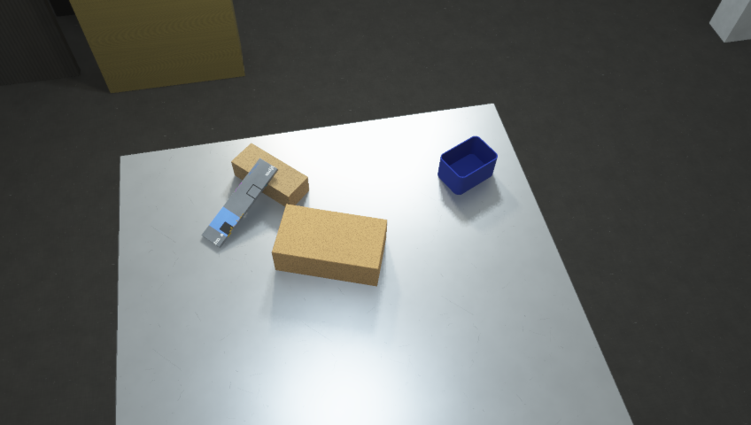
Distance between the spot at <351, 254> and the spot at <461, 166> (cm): 30.8 cm
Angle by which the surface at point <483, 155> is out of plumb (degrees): 1°
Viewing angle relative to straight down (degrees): 35°
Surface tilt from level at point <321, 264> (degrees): 88°
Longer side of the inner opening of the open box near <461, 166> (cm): 8.7 cm
